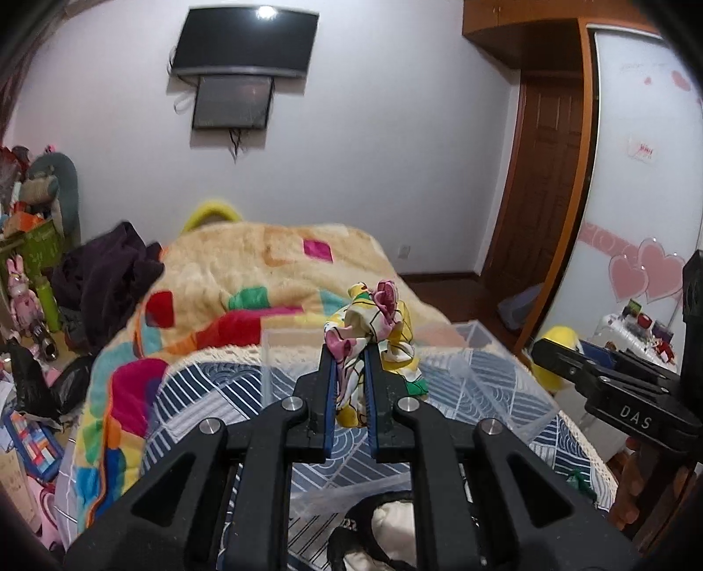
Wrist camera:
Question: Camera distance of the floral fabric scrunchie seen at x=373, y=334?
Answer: Approximately 116mm

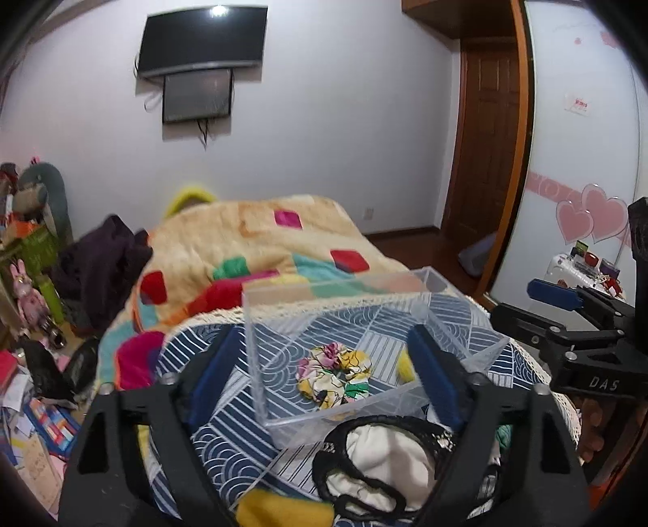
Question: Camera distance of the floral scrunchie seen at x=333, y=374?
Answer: Approximately 231mm

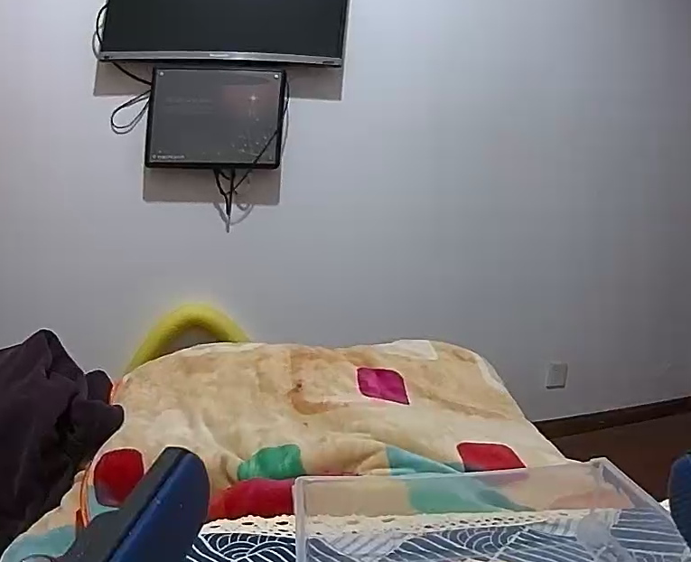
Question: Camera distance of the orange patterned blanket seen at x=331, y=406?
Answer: Approximately 826mm

